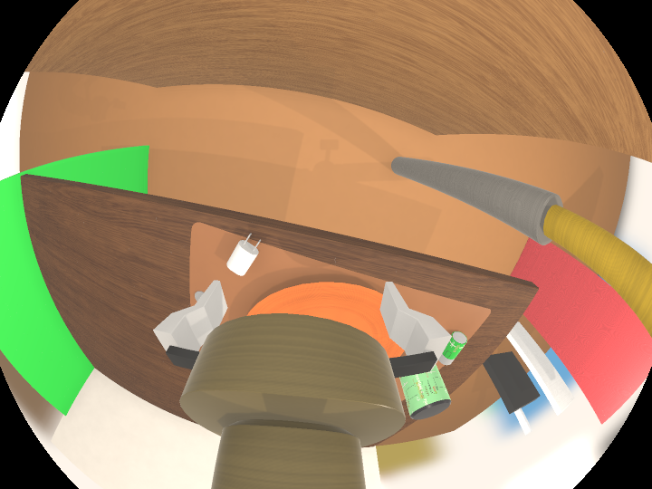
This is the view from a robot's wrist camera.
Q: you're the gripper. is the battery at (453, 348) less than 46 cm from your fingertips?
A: Yes
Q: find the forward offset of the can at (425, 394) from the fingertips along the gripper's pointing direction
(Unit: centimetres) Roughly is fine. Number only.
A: 3
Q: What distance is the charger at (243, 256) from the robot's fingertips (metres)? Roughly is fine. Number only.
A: 0.13
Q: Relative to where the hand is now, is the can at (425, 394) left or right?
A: right
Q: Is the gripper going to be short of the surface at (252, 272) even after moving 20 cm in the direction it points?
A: No
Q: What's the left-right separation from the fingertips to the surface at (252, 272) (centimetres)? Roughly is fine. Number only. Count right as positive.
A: -7
